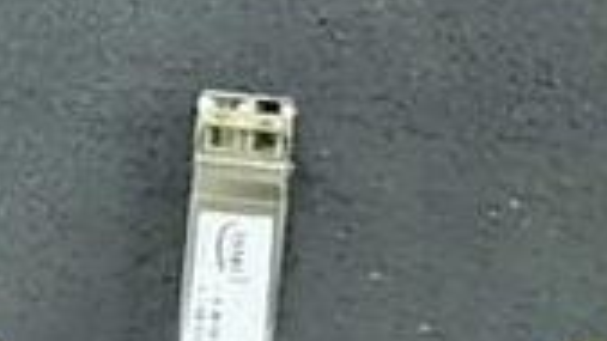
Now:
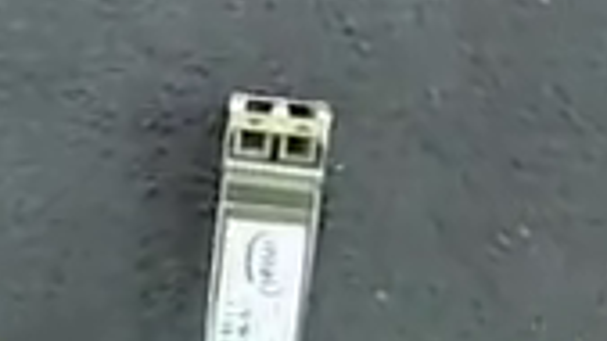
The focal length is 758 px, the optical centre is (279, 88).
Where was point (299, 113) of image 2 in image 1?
[266, 107]
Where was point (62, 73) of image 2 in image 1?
[57, 87]
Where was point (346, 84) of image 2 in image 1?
[325, 74]
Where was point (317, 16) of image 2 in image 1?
[291, 9]
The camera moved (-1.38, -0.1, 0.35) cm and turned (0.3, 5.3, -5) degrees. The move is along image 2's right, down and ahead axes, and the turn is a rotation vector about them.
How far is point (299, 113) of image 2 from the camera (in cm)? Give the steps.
Match in image 1: (266, 107)
Lens distortion: small
Without the rotation = (266, 107) rotated by (-0.3, -5.3, 5) degrees = (194, 107)
Shift in x = 194 − 299 = -105 px
Pixels from centre = 194 − 279 = -85 px
Depth = (focal length × move right − pixels from centre × move ahead) / shift = (758 × (-1.38) − (-85) × 0.35) / (-105) = (-1046.04 − (-29.75)) / (-105) = -1016.29 / (-105) = 9.7 cm
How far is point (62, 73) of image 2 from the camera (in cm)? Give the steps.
Match in image 1: (57, 87)
Lens distortion: too large to triangulate
Estimated depth ≈ 11.2 cm
